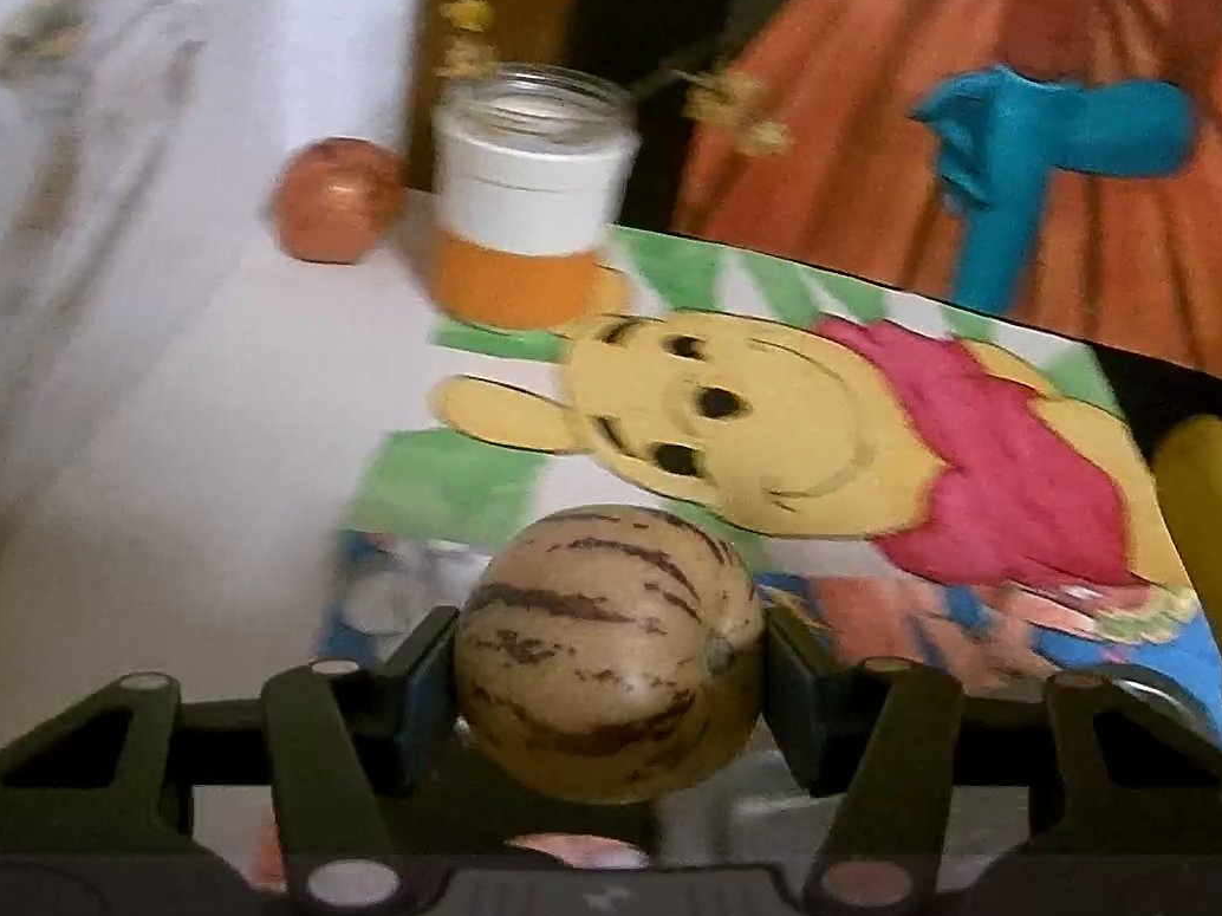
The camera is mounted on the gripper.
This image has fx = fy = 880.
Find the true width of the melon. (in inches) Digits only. 1.9
